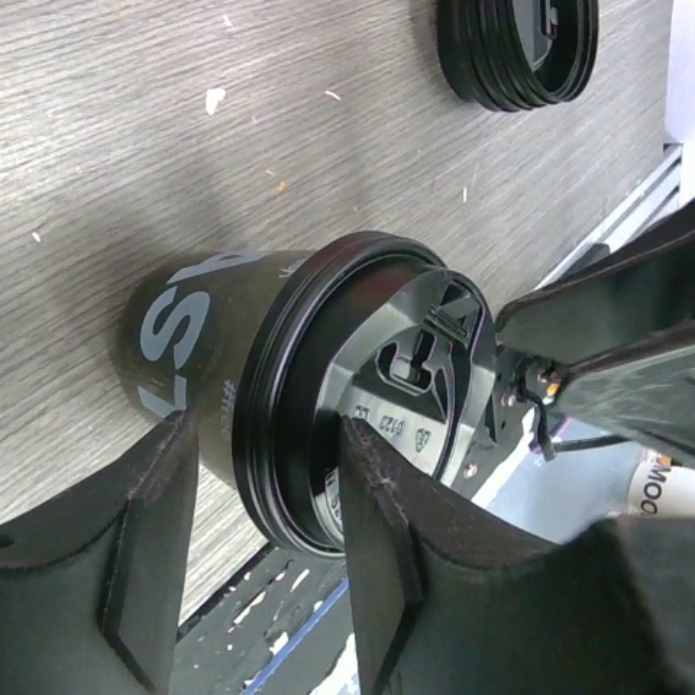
Please check if the fingers are aligned to the black cup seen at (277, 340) within 45mm. (yes/no) -> yes
What's the z-distance of the black cup from the camera (mm)? Just the number. -> 143
